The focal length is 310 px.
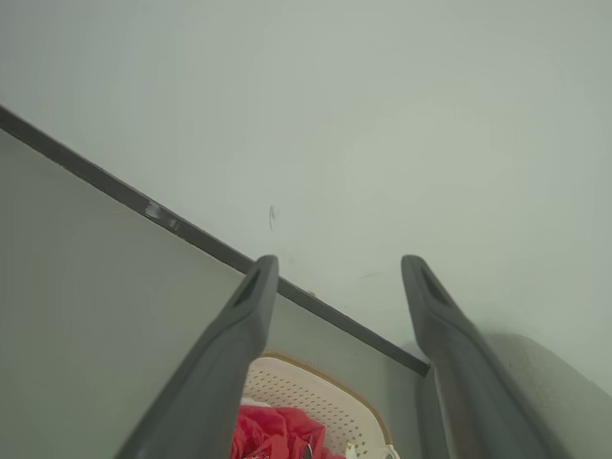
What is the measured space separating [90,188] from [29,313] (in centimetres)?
27.3

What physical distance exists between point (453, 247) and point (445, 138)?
0.233m

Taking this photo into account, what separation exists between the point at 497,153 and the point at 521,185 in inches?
3.17

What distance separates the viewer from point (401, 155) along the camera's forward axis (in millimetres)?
522

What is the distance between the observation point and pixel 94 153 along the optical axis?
0.629 m

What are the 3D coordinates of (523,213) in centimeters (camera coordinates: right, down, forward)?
(40.0, -2.8, 53.5)

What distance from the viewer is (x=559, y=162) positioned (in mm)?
471

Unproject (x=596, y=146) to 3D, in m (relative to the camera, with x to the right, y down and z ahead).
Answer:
(0.468, -0.134, 0.442)

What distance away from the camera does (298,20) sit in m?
0.438

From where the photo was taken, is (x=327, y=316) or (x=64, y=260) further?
(x=327, y=316)

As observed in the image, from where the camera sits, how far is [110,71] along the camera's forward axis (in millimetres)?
532

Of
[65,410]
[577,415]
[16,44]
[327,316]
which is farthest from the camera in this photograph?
[327,316]

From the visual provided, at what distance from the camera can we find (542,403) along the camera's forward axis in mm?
491

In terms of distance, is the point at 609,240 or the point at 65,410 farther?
the point at 609,240

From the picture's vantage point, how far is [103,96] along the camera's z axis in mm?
559

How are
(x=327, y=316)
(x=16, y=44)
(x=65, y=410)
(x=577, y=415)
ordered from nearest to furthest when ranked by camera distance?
(x=65, y=410) → (x=577, y=415) → (x=16, y=44) → (x=327, y=316)

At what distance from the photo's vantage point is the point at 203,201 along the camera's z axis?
651mm

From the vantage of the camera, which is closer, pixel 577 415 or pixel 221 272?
pixel 577 415

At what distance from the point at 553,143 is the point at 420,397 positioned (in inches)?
26.92

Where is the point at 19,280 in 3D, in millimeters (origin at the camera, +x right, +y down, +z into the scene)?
(-413, 73, 488)

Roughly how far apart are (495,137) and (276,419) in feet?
1.799

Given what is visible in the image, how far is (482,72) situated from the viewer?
424mm

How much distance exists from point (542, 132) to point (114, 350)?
0.740m
